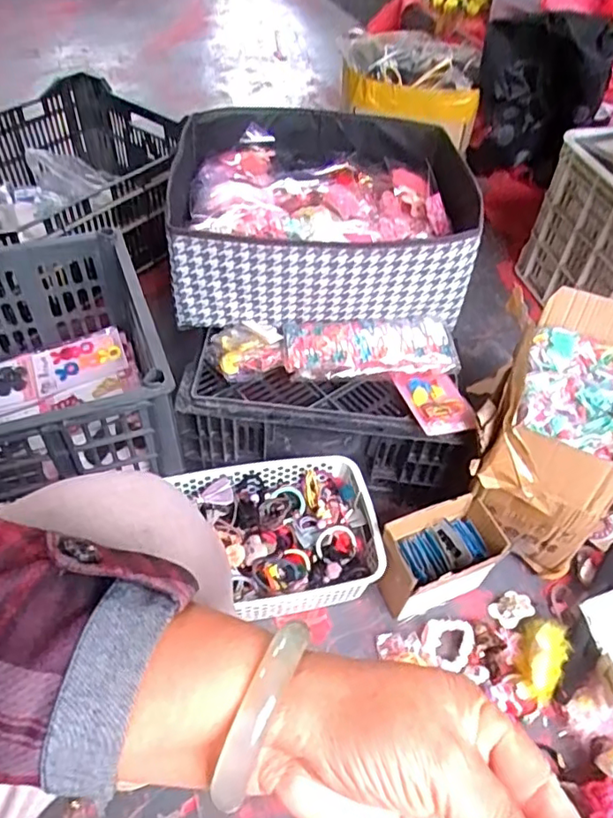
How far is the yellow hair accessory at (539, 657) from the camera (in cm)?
72.5
